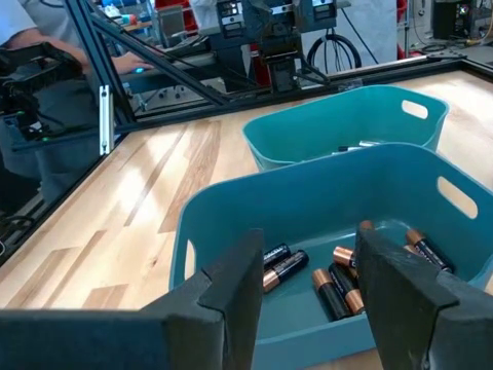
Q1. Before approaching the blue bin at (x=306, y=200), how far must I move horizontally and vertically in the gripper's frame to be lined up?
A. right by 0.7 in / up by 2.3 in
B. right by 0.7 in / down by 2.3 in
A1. B

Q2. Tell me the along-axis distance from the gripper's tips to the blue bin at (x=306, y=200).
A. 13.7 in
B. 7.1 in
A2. B

